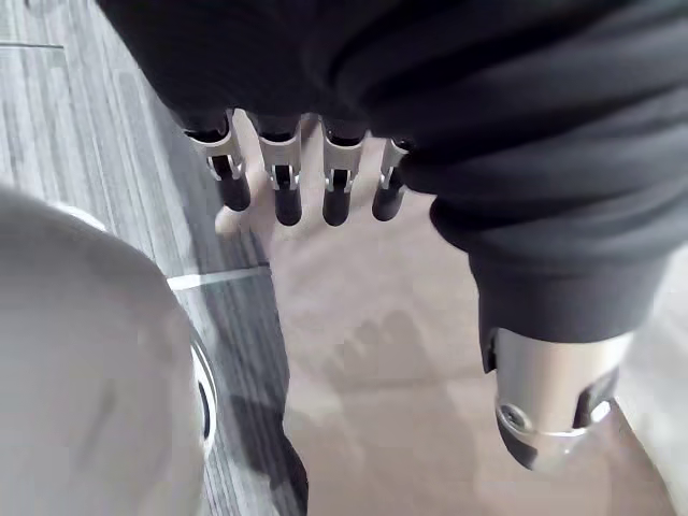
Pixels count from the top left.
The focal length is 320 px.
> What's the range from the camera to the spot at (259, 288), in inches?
About 25.0 in.
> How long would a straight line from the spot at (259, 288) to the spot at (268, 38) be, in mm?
About 602 mm.
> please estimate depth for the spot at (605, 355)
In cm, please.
About 6.2 cm.
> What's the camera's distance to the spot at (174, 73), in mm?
About 78 mm.
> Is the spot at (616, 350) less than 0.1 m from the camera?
Yep.
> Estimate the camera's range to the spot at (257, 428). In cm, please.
About 56.4 cm.
